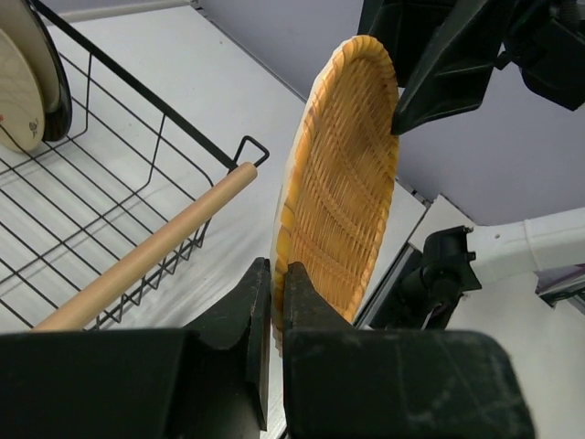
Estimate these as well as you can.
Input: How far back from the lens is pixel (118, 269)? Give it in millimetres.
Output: 233 mm.
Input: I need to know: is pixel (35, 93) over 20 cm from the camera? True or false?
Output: True.
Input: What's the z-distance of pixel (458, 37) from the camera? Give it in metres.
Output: 0.180 m.
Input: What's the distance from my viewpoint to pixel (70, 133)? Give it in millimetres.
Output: 502 mm.
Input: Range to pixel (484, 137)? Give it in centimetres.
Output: 67.0 cm.
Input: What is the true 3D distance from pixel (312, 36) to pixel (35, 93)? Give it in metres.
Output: 0.551 m.
